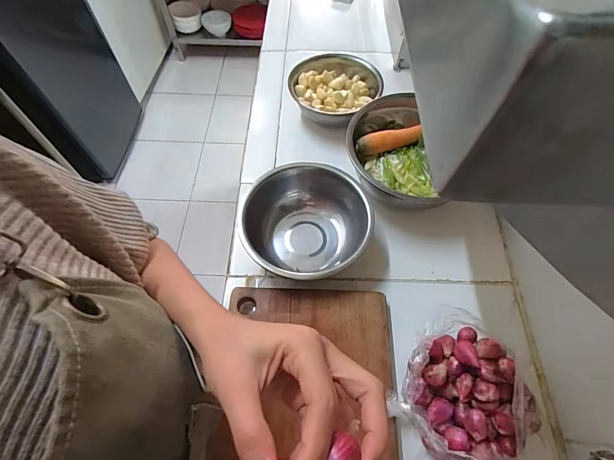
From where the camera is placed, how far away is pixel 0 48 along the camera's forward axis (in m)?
1.086

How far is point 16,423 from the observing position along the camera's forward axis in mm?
162

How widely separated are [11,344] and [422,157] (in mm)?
544

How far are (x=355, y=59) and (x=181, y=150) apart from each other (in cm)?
157.4

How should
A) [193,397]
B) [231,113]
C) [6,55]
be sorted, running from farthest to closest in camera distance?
[231,113]
[6,55]
[193,397]

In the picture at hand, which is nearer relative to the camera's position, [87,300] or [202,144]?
[87,300]

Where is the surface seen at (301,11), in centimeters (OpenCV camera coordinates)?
(-1.7, -67.6, 103.8)

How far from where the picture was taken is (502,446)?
0.360m

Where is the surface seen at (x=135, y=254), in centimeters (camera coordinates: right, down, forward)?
(-16.7, 2.5, 31.6)

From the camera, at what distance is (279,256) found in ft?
1.739

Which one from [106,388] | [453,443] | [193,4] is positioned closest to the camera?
[106,388]

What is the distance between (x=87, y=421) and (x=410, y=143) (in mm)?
557

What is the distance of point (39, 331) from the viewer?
183mm

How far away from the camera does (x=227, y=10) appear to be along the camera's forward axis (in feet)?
7.104

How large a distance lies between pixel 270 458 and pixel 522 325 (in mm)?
468

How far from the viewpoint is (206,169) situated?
1.997m

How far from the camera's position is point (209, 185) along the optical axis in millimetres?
1999

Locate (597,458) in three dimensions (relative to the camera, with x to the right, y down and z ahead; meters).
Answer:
(0.316, 0.248, 0.340)

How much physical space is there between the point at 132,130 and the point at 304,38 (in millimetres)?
1461

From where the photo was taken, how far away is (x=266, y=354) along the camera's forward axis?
7.54 inches

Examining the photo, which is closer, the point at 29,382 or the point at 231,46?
the point at 29,382

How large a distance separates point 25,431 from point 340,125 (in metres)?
0.608

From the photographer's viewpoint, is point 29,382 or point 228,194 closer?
point 29,382
